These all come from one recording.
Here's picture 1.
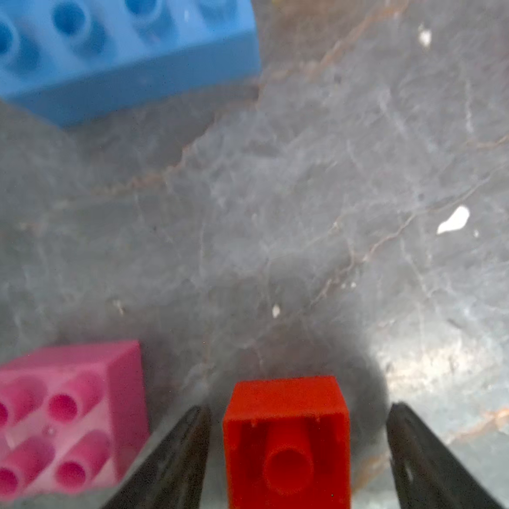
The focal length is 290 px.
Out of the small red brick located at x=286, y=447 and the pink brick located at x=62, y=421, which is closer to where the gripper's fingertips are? small red brick
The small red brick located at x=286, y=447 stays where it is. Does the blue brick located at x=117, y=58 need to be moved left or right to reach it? right
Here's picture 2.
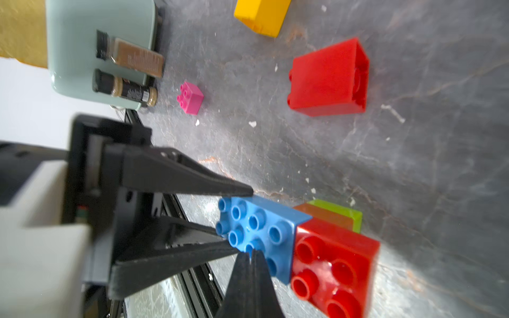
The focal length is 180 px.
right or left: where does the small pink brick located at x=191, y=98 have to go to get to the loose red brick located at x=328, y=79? right
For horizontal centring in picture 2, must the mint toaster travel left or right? right
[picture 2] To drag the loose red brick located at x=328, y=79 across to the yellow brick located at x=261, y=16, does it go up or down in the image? up
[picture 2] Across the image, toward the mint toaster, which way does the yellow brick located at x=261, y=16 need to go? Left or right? left
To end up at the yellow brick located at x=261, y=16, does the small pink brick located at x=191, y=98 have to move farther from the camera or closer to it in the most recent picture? closer
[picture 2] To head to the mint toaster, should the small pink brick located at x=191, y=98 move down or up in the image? up
